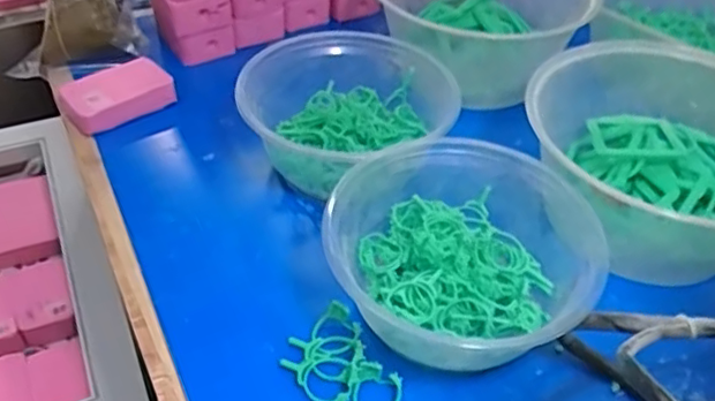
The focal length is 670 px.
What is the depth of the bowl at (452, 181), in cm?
35.0
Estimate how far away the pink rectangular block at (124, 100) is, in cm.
48.3
